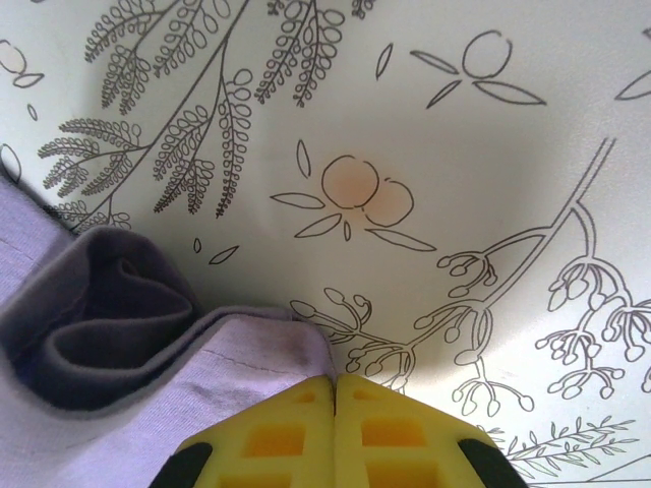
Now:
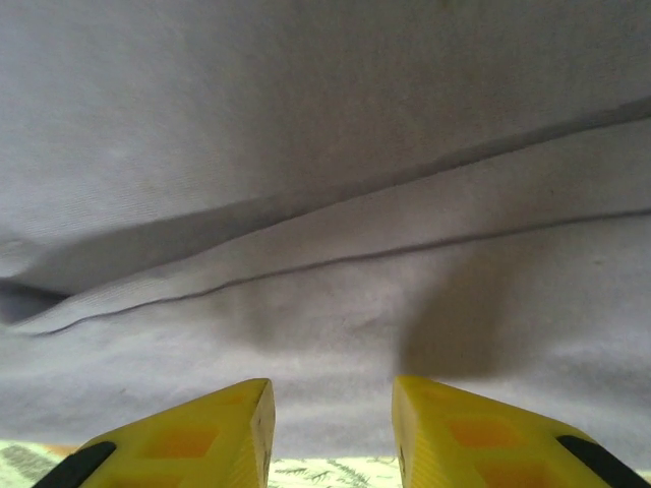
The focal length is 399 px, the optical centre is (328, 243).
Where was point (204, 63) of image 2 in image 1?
out of view
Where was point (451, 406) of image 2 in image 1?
on the gripper
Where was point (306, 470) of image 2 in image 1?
out of view
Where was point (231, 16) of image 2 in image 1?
out of view
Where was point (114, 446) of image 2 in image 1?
on the gripper
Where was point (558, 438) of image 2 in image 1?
on the gripper
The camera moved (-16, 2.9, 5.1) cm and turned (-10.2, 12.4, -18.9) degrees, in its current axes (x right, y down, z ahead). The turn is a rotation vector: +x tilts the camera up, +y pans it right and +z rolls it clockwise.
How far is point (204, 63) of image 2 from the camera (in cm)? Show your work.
Match in image 1: out of view, so can't triangulate
Depth ~ 7.6 cm
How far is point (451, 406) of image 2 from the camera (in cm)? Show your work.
Match in image 1: it moves with the camera, so can't triangulate
Depth ~ 7.4 cm
